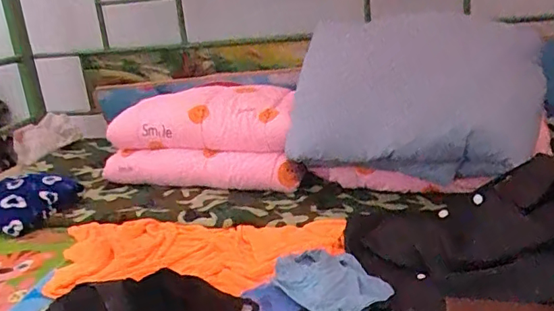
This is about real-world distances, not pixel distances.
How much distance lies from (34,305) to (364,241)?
2.606 feet

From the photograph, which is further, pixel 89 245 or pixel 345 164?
pixel 345 164

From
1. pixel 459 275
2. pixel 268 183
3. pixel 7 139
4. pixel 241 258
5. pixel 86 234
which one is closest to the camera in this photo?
pixel 459 275

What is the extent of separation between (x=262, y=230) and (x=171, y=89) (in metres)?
1.153

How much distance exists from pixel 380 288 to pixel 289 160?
2.231 ft

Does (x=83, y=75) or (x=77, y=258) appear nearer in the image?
(x=77, y=258)

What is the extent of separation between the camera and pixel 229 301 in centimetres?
96.7

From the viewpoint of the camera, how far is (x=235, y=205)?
1.515 meters

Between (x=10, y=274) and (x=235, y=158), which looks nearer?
(x=10, y=274)

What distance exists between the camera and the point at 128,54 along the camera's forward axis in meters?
2.192

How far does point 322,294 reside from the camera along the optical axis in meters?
1.005

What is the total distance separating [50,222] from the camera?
1547 mm

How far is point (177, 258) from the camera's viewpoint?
125.9 cm

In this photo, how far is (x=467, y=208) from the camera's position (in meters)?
1.325

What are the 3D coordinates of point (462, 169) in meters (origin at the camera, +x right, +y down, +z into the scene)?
(0.521, 0.040, 1.411)

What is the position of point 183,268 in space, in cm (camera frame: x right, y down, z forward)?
(-22.4, 27.0, 119.9)

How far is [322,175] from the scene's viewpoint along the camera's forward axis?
160.2 cm

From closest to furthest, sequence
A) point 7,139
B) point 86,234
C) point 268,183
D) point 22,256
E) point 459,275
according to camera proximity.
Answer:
1. point 459,275
2. point 22,256
3. point 86,234
4. point 268,183
5. point 7,139

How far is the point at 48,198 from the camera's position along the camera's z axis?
1578 mm

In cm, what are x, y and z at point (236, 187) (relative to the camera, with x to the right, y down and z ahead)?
(-14.2, 11.2, 176.6)

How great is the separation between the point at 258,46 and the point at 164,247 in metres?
1.103

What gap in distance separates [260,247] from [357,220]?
0.282m

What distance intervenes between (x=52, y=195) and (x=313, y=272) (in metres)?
0.944
